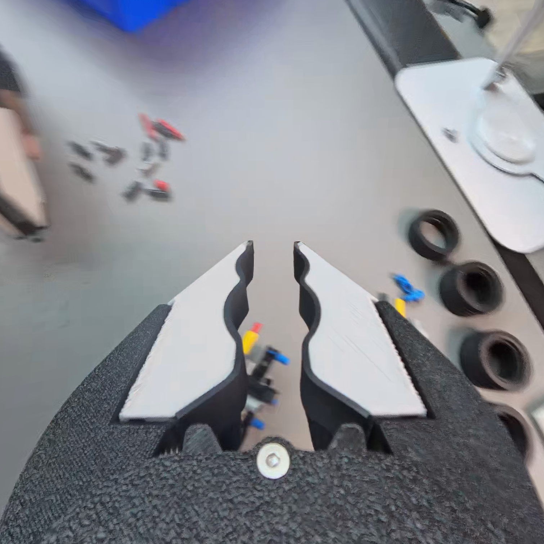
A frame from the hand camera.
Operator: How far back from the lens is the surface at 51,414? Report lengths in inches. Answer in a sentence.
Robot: The surface at 51,414 is at a depth of 6.9 in.
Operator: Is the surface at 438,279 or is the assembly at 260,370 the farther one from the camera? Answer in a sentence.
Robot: Between the surface at 438,279 and the assembly at 260,370, the greater distance from the camera belongs to the surface at 438,279.
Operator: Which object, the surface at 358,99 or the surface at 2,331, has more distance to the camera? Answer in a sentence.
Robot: Of the surface at 358,99 and the surface at 2,331, the camera is farther from the surface at 358,99.
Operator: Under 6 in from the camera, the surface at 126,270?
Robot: no
